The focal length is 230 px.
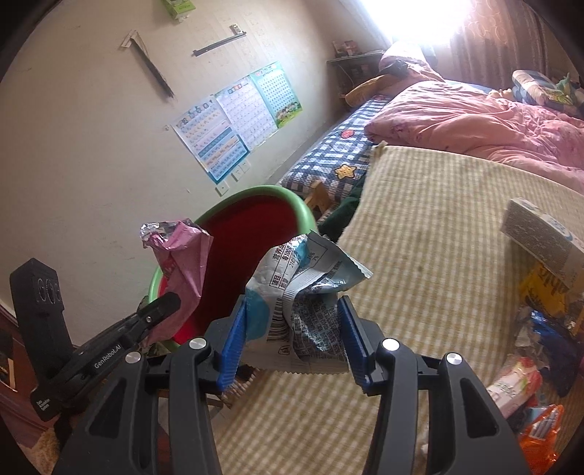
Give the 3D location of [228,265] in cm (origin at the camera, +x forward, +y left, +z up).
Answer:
(39.3, 11.5, -3.4)

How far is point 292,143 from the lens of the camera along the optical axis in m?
1.985

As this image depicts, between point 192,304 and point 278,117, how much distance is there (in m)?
1.980

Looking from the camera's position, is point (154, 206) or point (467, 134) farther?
point (154, 206)

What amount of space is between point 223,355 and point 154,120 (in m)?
1.543

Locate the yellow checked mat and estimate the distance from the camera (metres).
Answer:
(438, 219), 0.225 metres

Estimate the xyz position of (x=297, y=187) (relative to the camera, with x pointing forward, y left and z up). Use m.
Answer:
(0.965, -0.023, 0.261)

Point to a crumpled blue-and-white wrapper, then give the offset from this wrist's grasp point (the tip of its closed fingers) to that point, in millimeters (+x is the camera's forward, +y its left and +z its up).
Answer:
[303, 292], offset (-21, -4, 14)

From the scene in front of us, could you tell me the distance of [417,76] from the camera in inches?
39.69

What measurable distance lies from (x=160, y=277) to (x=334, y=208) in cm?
73.1

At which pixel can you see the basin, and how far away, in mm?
[256,219], 349 mm

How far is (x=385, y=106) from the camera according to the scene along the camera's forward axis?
0.860 meters

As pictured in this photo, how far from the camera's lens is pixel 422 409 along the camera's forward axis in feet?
0.415

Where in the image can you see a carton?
(540, 234)

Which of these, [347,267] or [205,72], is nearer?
[347,267]

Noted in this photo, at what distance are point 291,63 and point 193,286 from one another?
2.323 metres

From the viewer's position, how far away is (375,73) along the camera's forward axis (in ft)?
6.282

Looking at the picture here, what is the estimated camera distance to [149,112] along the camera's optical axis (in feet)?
3.293

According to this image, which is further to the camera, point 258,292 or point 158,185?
point 158,185

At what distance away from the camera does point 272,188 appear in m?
0.287

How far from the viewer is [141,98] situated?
0.919m
